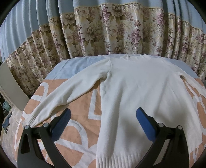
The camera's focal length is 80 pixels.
Checking the cream knit sweater at (134, 90) against point (96, 66), the farther from the camera turns out to be point (96, 66).
Measured point to point, the cream knit sweater at (134, 90) and point (101, 16) are 64 centimeters apart.
In this image, point (124, 71) is behind point (128, 145) by roughly 20 centimeters.
The camera sees point (101, 16) at a depth of 48 centimeters.
Relative to point (139, 96), point (58, 48) is further back by 38 centimeters.
Looking through the camera, point (140, 110) is about 10 centimeters away.
